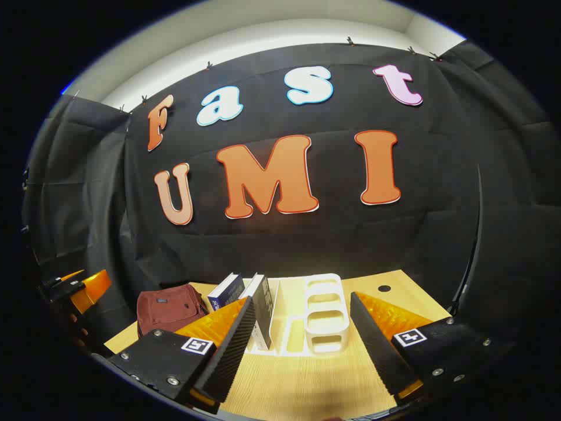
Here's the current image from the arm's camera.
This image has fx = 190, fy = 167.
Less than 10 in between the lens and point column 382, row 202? no
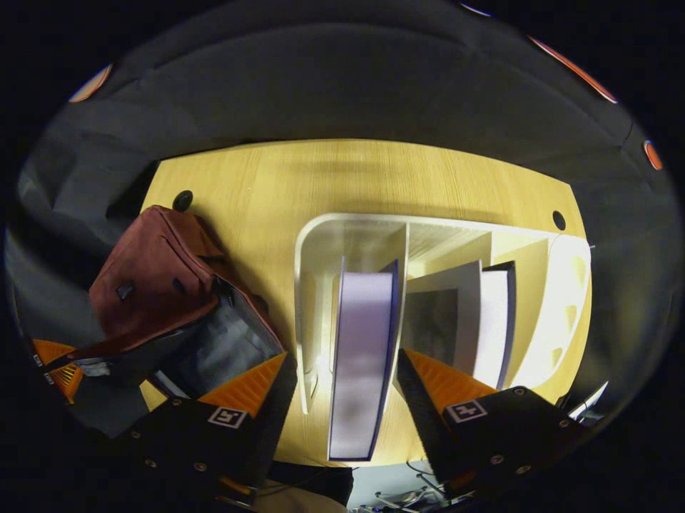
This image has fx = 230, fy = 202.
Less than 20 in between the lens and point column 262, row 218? yes
